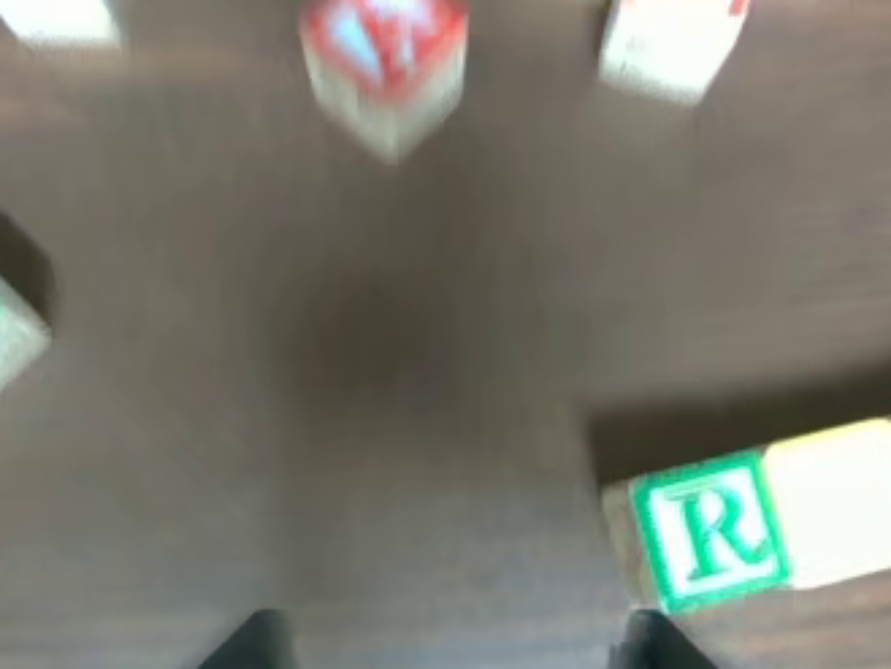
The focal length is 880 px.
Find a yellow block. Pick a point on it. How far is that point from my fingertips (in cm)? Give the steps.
Where the fingertips would meet: pixel (438, 662), depth ~ 9.5 cm
Yellow block: pixel (840, 494), depth ~ 18.7 cm
Forward = object depth - fingertip depth = 18.7 - 9.5 = 9.2 cm
Right of the fingertips ~ 8.5 cm
Down from the fingertips ~ -0.3 cm
Distance = sqrt(forward**2 + right**2 + down**2) = sqrt(9.2**2 + 8.5**2 + (-0.3)**2) = 12.5 cm
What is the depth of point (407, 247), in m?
0.23
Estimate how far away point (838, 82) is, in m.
0.24
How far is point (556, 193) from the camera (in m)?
0.23
